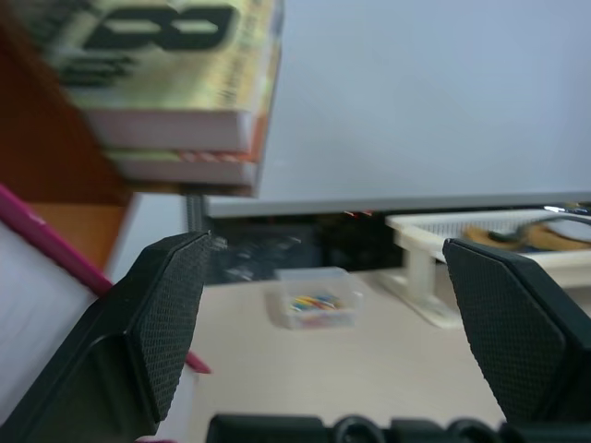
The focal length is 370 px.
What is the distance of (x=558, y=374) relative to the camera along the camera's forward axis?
0.061 meters

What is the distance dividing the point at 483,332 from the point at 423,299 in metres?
0.452

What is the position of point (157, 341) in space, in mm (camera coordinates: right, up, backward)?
(-25, -22, -67)

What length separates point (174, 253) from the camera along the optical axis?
0.077 m

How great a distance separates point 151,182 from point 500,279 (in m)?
0.170

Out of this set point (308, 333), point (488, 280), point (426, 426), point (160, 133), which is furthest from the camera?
point (308, 333)

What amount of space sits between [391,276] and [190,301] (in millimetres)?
554

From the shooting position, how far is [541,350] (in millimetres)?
64

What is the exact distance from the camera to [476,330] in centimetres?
8.6

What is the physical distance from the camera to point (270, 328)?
0.443 m

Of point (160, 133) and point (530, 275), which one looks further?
point (160, 133)

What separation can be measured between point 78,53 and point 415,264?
47.3cm

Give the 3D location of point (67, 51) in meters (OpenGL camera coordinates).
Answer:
(-0.112, 0.086, -0.178)

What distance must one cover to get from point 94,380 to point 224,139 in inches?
5.31

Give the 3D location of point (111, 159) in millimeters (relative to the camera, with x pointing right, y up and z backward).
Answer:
(-89, 32, -178)

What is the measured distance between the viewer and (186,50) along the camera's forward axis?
7.33 inches

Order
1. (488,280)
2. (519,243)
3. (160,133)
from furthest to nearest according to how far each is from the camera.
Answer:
(519,243)
(160,133)
(488,280)

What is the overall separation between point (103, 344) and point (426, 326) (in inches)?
17.13

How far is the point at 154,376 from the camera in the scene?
0.218ft

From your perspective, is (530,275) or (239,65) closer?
(530,275)

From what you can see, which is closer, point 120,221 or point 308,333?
point 120,221

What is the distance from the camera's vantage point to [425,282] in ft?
1.673

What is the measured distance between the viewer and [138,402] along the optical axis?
0.066m
